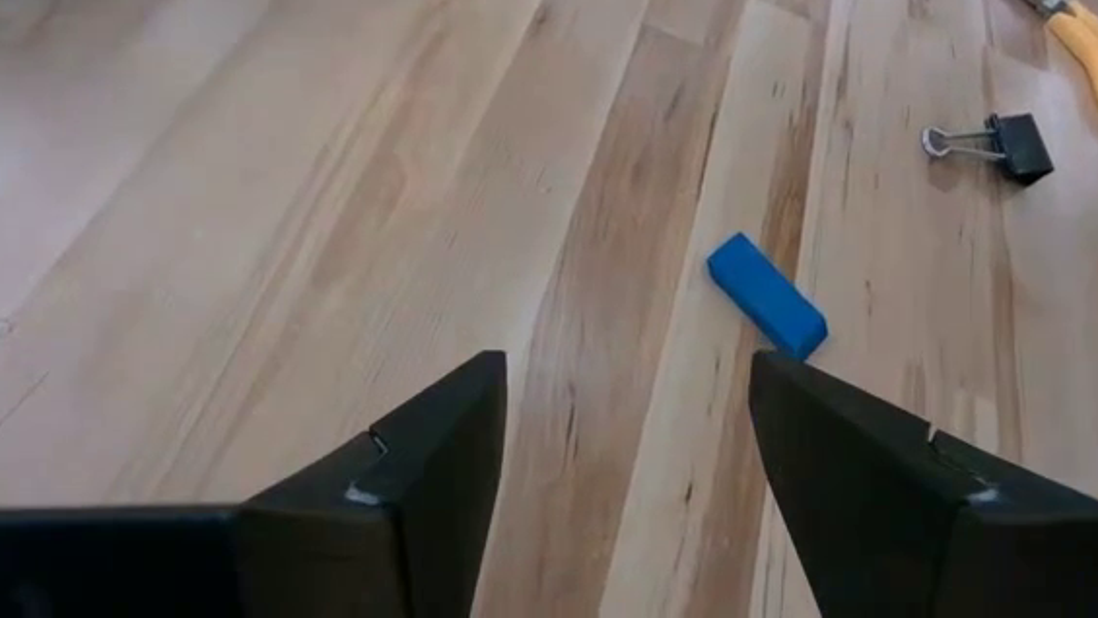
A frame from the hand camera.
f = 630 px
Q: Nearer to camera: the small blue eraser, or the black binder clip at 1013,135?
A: the small blue eraser
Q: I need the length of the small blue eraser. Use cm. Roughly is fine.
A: approx. 5 cm
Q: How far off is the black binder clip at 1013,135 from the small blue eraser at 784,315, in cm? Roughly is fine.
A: approx. 17 cm
